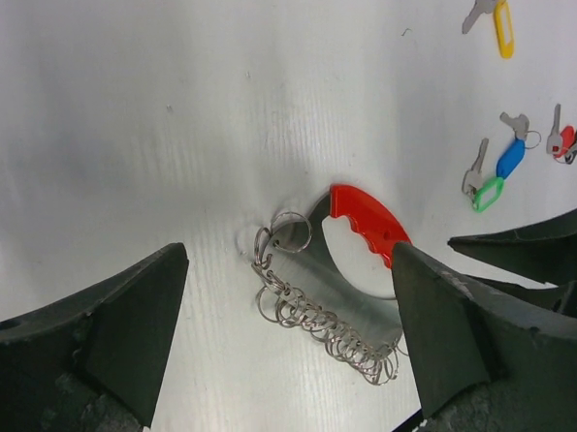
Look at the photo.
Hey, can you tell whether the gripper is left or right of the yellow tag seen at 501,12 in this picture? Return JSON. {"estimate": "left"}
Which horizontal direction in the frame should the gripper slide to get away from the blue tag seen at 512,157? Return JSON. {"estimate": "left"}
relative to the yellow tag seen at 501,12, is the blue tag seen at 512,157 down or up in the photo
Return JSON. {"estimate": "down"}
